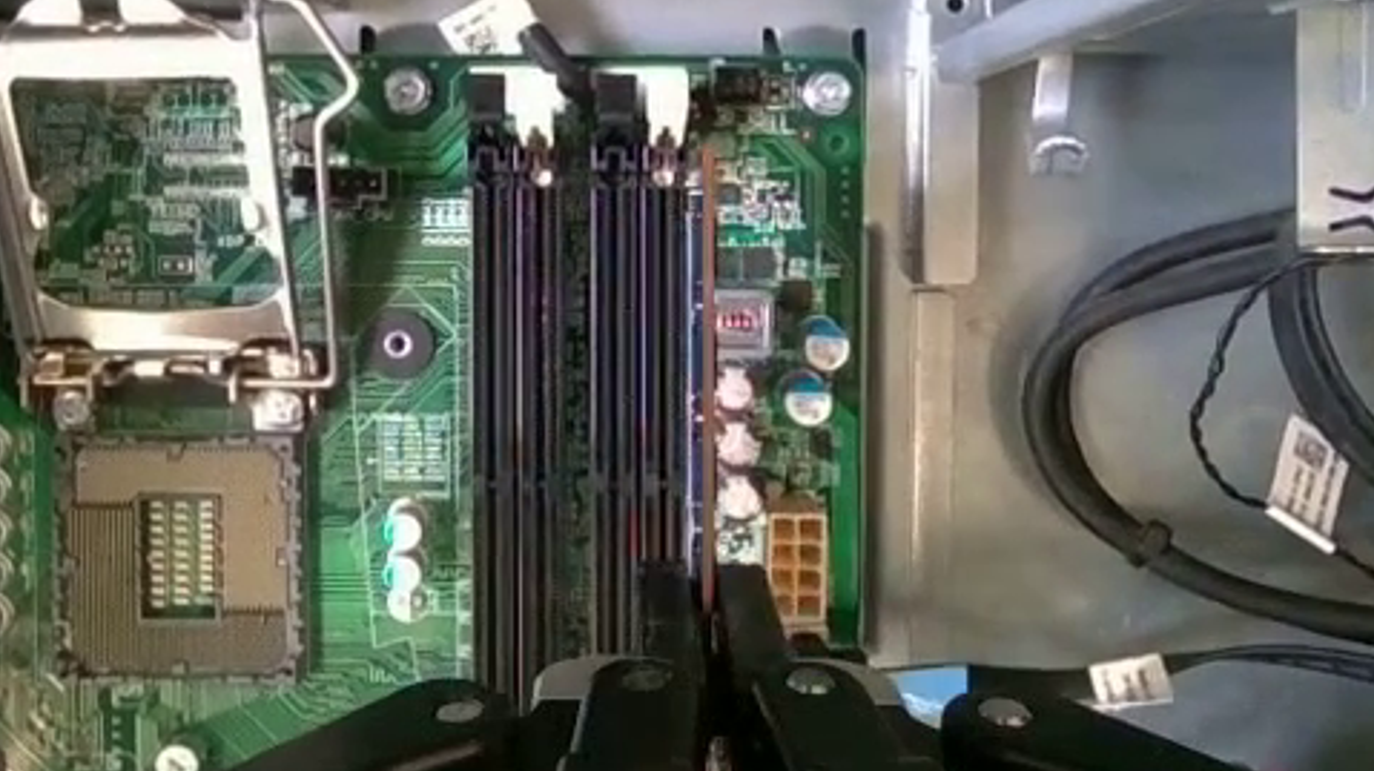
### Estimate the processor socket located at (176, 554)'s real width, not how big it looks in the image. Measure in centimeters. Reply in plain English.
Side to side, the width of the processor socket located at (176, 554) is about 4.0 cm.

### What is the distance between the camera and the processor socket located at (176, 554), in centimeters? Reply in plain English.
In this image, the depth of the processor socket located at (176, 554) is roughly 19.7 cm.

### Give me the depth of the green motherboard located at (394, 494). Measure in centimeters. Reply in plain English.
The green motherboard located at (394, 494) has a depth from the camera of 19.8 cm.

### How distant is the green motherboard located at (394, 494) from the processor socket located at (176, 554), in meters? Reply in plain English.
The processor socket located at (176, 554) and the green motherboard located at (394, 494) sit about 0.039 m from each other.

